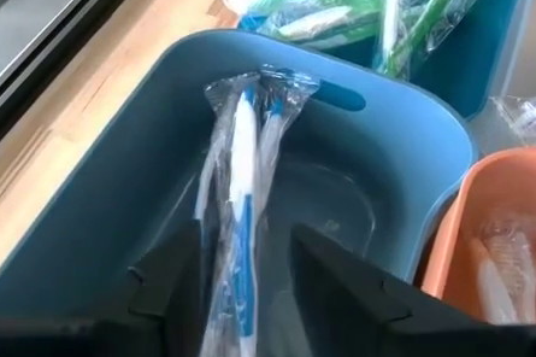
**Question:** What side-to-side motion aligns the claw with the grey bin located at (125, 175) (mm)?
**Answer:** left: 52

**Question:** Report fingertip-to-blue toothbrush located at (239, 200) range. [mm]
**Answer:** 75

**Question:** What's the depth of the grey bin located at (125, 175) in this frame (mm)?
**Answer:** 190

